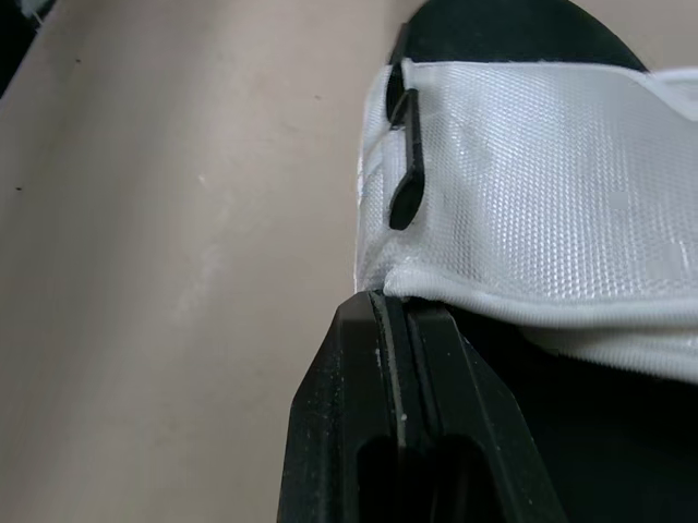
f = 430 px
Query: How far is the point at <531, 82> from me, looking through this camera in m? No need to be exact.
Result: 0.12 m
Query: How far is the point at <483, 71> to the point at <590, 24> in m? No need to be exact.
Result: 0.05 m
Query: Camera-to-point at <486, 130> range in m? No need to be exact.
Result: 0.11 m
